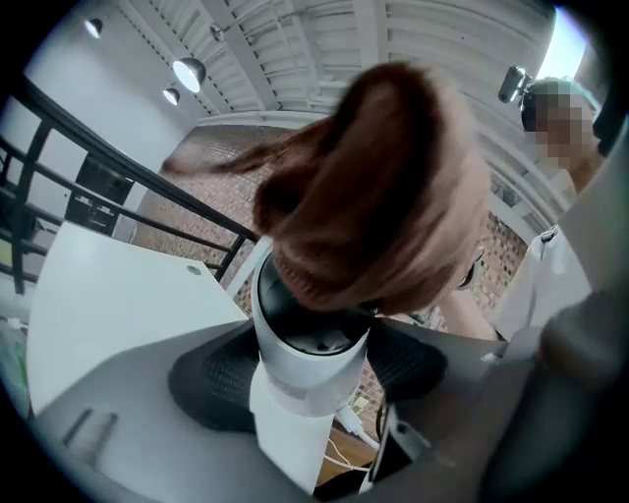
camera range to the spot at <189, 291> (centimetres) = 40
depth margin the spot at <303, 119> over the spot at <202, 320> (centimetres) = 128
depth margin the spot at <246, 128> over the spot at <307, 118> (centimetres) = 55
